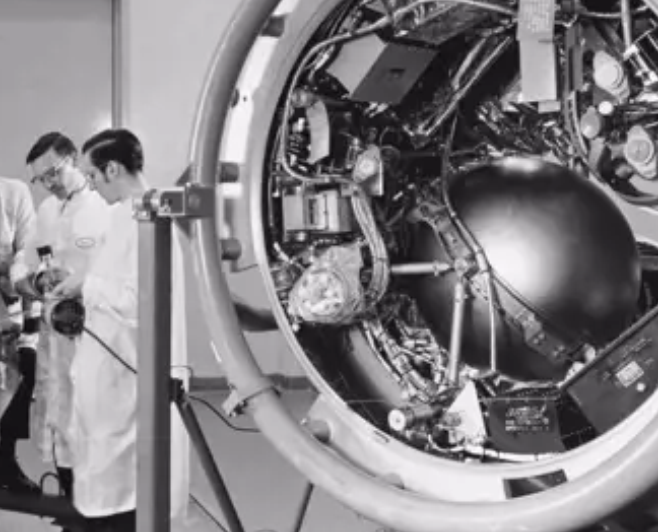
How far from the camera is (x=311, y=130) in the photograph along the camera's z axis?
1.91 meters

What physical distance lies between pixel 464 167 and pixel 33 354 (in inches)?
83.7

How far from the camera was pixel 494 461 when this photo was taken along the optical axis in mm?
1720

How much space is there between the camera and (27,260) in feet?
11.9

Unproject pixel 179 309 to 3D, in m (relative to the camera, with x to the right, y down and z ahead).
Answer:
(-0.48, 0.14, 3.40)

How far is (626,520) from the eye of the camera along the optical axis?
158 centimetres

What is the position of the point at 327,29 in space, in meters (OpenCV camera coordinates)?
(0.00, -0.41, 1.78)

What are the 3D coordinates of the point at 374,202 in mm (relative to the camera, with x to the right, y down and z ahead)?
(84, -120, 1964)

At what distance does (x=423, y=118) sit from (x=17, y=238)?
9.75 ft

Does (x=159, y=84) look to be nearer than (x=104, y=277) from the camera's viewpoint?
No

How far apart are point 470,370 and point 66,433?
1.85 m

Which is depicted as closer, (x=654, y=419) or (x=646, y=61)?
(x=654, y=419)

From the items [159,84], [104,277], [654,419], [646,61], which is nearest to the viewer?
[654,419]

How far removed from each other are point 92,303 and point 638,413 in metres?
2.11

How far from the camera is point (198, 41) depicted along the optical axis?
5.85m

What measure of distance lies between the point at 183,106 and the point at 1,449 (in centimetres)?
268

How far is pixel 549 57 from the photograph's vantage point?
4.99ft

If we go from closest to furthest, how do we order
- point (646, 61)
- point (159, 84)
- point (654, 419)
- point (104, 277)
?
1. point (654, 419)
2. point (646, 61)
3. point (104, 277)
4. point (159, 84)

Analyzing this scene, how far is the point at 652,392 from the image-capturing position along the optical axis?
152 cm

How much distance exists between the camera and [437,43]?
1884 mm

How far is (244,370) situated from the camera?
5.47 ft

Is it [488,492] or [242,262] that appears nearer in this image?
[488,492]

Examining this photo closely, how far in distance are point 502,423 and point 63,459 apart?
198 cm
